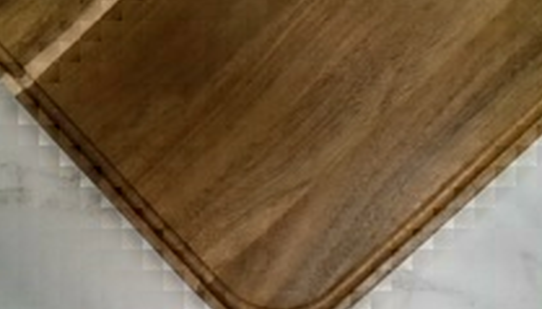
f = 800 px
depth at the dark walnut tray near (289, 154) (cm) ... 46
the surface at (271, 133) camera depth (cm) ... 46
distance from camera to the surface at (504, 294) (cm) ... 46
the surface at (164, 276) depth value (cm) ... 47
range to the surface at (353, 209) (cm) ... 46
